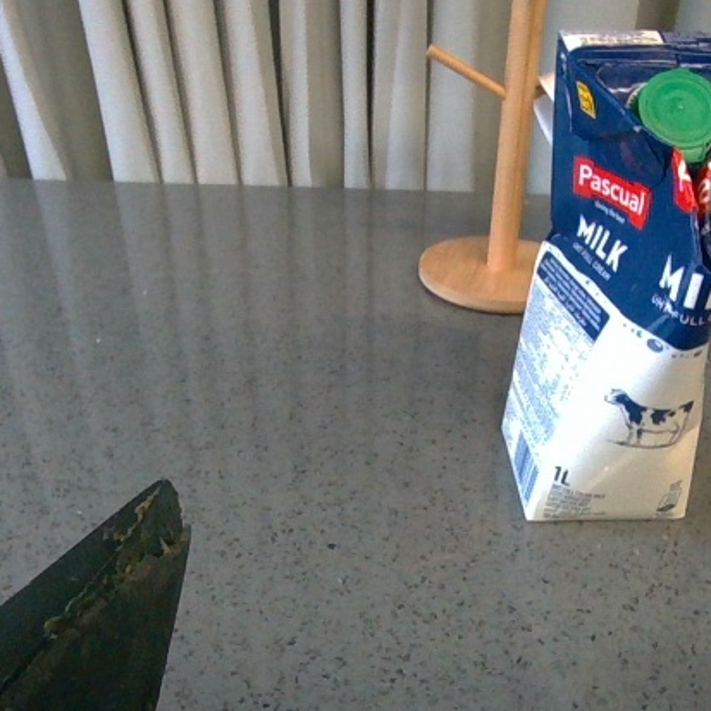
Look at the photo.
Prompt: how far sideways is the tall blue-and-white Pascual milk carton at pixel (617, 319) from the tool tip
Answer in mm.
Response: right by 76

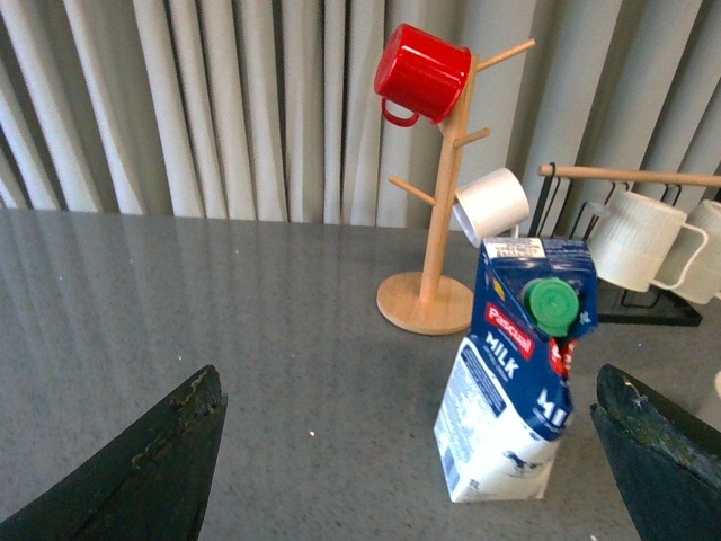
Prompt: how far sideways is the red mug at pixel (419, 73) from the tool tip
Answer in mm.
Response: right by 44

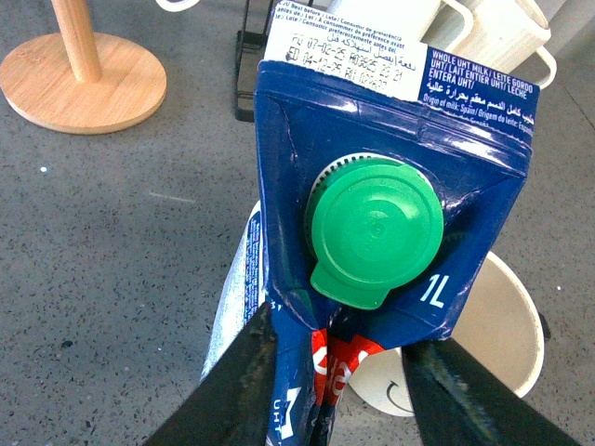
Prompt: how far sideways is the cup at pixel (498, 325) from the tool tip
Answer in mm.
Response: right by 109

